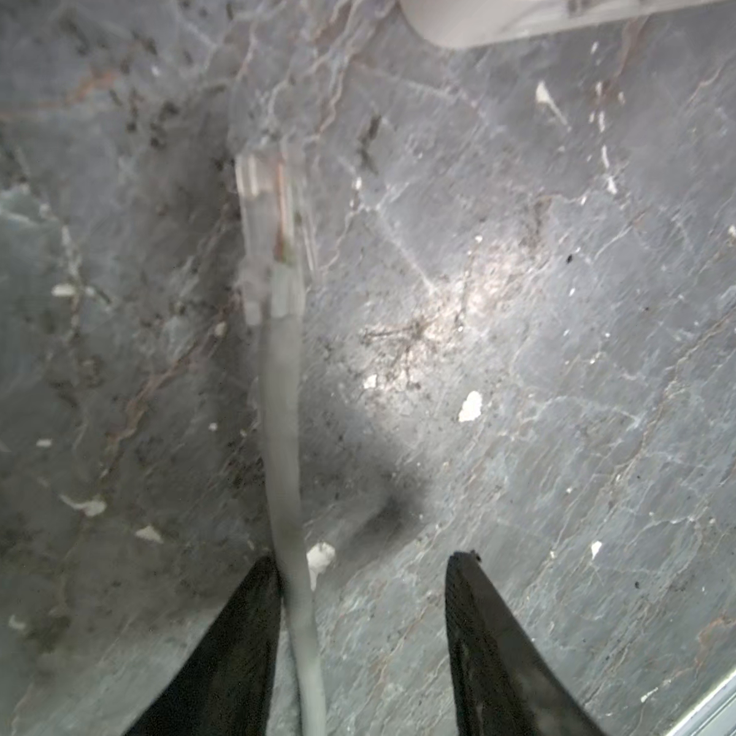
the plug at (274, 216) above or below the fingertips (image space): above
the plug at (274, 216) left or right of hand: left
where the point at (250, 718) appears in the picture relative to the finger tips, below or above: below
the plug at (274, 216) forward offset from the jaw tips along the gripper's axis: 17 mm
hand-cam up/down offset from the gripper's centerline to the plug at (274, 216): 74 mm up
